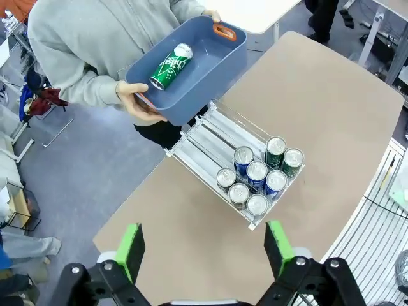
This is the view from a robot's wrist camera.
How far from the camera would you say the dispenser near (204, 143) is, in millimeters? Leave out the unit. 761
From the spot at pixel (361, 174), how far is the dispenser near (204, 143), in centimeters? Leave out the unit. 53.5
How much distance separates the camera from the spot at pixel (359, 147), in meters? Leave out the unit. 0.644
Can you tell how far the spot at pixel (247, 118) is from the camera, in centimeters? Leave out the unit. 76.5
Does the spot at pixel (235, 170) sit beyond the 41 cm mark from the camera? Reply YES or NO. YES
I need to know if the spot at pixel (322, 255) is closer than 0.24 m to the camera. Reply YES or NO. NO
